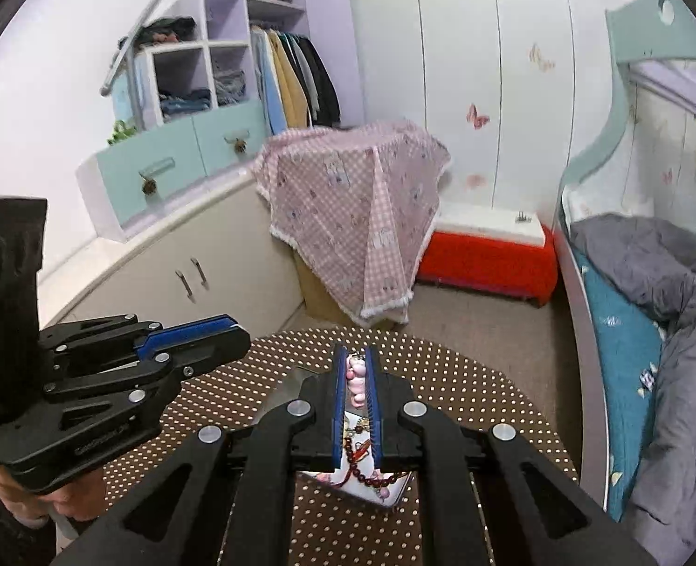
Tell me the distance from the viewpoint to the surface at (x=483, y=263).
Around 1268 mm

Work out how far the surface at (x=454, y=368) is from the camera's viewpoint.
Around 317 mm

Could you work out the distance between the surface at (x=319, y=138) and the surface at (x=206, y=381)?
Around 1027 mm

